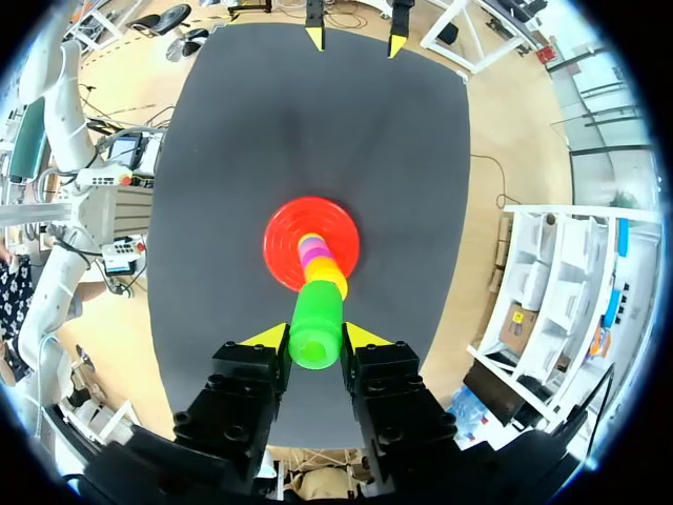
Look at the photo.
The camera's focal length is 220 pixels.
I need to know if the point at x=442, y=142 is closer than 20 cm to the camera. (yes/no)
No
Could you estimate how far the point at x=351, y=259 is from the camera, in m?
0.391 m
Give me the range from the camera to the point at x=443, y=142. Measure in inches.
15.6 in
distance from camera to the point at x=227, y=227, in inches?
15.3 in
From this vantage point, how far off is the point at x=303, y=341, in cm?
9.3 cm
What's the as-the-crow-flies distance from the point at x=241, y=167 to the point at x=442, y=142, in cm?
41.7 cm
